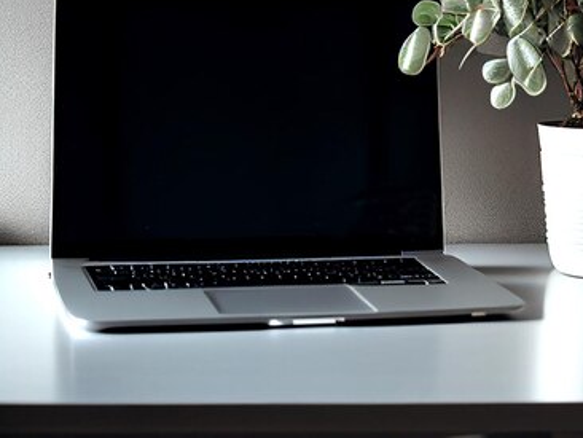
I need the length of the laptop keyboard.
close to 0.27 m
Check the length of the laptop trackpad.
Best guess, 0.12 m.
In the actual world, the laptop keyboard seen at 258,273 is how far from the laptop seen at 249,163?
It's about 0.13 m.
